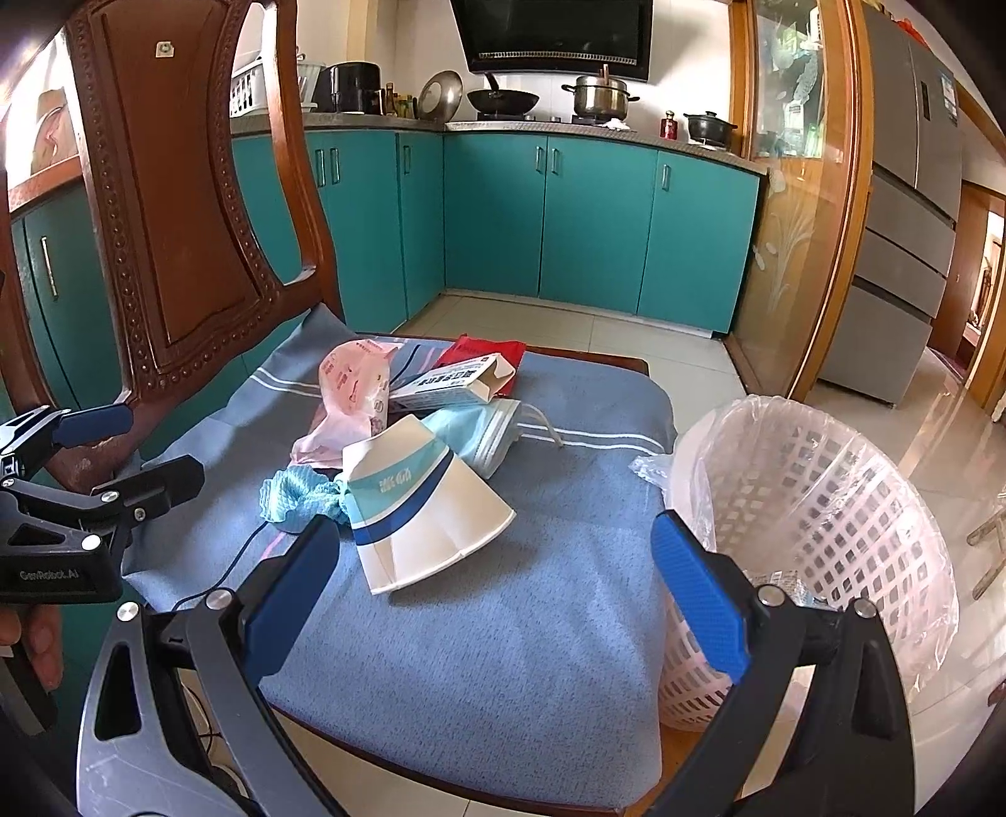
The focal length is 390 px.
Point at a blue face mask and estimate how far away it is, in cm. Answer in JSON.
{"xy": [480, 435], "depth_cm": 25.3}
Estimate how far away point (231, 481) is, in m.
0.264
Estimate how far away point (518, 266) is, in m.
1.512
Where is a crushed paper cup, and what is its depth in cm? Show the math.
Position in the image: (420, 509)
Edges: (381, 433), (449, 565)
Apparent size = √((449 - 381)² + (565 - 433)²) = 148 px
Actual size ≈ 8.3 cm
Depth = focal length · actual size / apparent size = 390 · 8.3 / 148 = 21.9 cm
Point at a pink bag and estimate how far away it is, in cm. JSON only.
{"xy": [354, 376], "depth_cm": 29.9}
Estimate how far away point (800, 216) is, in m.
0.792
